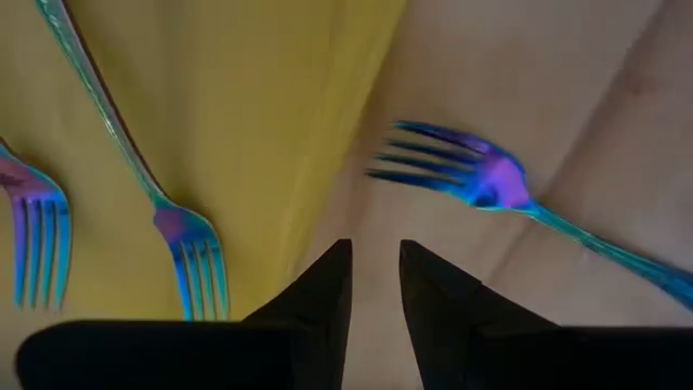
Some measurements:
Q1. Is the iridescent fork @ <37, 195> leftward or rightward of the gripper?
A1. left

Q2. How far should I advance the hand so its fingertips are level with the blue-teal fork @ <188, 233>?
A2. approx. 38 millimetres

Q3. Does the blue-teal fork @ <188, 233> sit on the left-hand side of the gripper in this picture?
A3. yes

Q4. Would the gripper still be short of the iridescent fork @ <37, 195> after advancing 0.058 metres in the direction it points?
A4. no

